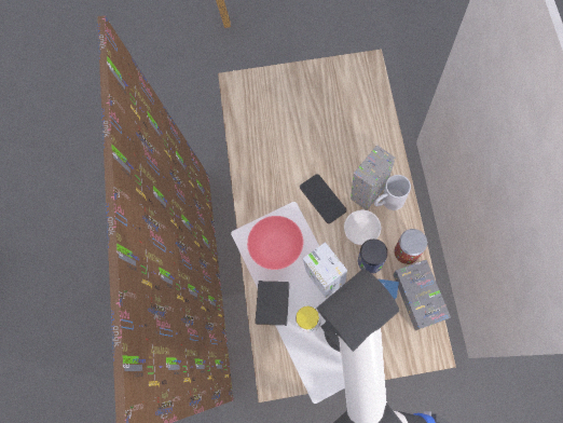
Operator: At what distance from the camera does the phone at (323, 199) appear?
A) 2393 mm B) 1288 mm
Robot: B
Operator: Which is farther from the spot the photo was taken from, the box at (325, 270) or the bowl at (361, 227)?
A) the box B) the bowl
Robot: B
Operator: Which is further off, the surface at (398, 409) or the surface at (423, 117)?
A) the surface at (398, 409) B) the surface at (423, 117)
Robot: B
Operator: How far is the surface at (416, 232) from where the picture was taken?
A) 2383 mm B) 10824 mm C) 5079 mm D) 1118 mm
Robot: D
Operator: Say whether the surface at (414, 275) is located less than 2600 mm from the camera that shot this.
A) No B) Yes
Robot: B
